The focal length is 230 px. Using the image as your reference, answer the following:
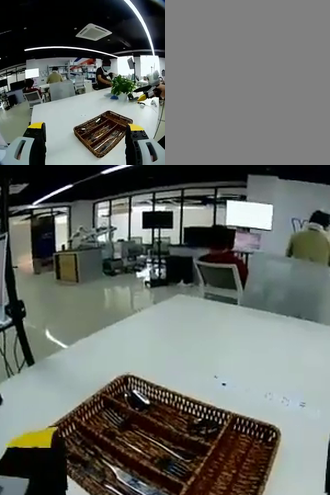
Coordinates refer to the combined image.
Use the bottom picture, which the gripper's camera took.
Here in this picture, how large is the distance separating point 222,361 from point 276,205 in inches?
213.35

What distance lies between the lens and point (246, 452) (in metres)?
0.350

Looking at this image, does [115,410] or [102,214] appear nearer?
[115,410]

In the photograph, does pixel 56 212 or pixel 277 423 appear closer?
pixel 277 423

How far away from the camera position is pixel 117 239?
20.649ft

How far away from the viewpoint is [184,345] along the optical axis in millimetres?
737

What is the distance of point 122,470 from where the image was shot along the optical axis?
332 mm

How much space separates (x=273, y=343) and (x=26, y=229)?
739.1cm

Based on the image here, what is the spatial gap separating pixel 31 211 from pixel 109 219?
2553mm

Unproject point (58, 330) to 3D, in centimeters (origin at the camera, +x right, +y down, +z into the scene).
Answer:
(-148.2, 0.0, 297.2)

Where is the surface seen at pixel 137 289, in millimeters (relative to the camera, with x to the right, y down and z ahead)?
(-561, -816, 4609)

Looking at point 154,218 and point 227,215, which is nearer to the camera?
point 227,215

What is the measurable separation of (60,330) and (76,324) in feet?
0.807

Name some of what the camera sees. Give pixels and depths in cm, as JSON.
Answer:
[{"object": "utensils", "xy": [172, 468], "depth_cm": 32.9}]

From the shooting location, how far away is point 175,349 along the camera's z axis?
2.350 feet

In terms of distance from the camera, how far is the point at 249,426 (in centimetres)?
37.3

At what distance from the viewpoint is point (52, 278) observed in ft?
19.794

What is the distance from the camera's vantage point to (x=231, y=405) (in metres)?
0.475
